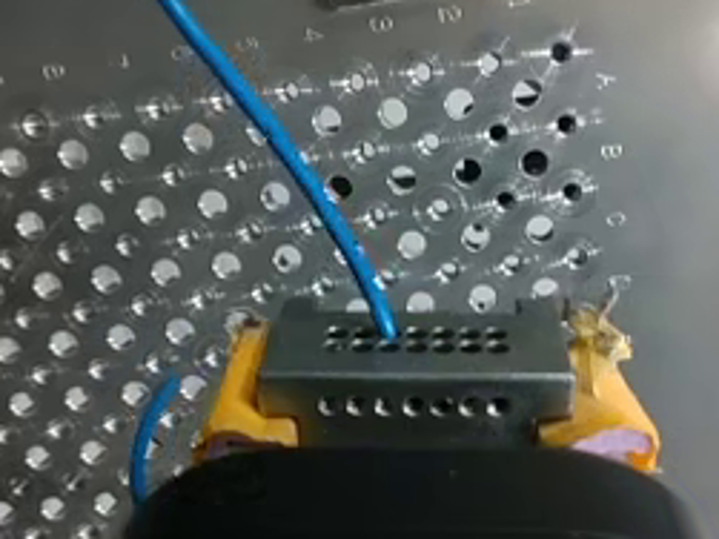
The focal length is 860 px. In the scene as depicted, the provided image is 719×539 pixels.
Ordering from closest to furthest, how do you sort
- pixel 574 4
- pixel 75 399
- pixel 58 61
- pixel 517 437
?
pixel 517 437
pixel 574 4
pixel 58 61
pixel 75 399

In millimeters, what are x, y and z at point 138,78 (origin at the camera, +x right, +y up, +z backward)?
(-67, 58, -270)

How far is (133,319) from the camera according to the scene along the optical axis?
29.2cm

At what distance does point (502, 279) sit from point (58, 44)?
15.4 centimetres

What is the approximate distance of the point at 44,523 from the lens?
1.041 ft

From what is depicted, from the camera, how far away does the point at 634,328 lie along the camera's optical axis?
0.269 metres

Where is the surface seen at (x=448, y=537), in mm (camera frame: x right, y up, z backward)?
(8, -24, -76)

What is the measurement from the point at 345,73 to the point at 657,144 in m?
0.096

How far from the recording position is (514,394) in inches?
4.56

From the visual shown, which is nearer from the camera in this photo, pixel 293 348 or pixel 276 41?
pixel 293 348

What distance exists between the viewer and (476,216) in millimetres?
266

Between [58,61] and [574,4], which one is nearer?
[574,4]

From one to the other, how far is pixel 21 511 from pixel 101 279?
0.097 meters

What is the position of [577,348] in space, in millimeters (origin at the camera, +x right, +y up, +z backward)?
(33, -12, -128)

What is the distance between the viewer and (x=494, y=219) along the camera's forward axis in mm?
266

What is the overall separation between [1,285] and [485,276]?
161 mm

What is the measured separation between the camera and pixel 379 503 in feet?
0.266

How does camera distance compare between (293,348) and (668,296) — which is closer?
(293,348)

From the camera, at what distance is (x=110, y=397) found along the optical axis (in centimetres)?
30.1

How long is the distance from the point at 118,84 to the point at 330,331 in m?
0.173

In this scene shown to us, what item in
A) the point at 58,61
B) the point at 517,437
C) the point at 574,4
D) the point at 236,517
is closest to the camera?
the point at 236,517

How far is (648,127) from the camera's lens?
0.253m

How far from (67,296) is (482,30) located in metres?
0.160
